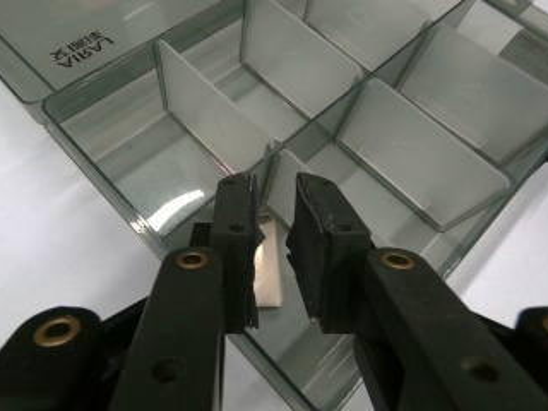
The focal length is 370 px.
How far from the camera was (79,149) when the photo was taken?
113 millimetres

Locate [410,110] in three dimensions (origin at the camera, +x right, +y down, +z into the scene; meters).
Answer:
(0.049, -0.035, 0.139)

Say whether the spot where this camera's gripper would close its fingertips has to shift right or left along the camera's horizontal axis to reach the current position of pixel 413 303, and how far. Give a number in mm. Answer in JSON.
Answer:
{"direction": "right", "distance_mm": 21}

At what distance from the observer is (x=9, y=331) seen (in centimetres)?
12.4

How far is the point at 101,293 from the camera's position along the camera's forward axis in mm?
134

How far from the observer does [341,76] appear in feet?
0.496

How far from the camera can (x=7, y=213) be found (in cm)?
14.2

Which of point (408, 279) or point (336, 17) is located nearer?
point (408, 279)

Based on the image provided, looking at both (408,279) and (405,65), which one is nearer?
(408,279)

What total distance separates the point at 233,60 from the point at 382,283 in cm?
15.7

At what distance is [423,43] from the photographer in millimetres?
169

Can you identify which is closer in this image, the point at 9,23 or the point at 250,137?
the point at 250,137

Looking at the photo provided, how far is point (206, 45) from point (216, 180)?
0.254ft

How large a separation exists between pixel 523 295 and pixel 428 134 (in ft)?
0.266

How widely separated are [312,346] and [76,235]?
0.101 metres

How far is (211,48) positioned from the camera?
188 mm

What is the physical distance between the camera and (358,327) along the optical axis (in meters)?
0.081

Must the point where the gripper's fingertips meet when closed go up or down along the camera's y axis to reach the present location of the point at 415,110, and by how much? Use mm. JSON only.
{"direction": "up", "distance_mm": 42}

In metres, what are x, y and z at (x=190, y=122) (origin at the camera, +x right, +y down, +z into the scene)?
(-0.036, -0.036, 0.160)

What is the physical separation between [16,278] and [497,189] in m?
0.176

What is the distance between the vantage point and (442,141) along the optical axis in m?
0.138

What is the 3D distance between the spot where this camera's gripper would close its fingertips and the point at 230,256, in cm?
4.0

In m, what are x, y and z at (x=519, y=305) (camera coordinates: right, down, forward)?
(0.100, 0.041, 0.158)

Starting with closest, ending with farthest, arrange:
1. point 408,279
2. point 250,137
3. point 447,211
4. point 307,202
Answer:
point 408,279 → point 307,202 → point 250,137 → point 447,211

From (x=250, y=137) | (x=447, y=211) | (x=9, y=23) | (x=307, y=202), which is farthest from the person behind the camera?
(x=9, y=23)

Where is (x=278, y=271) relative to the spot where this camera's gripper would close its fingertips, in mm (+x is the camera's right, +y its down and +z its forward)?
(0, 18, 32)
